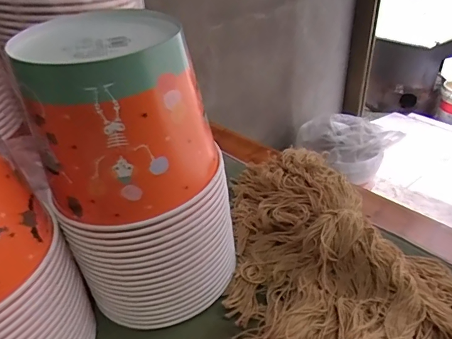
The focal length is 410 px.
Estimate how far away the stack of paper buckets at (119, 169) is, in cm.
38.5
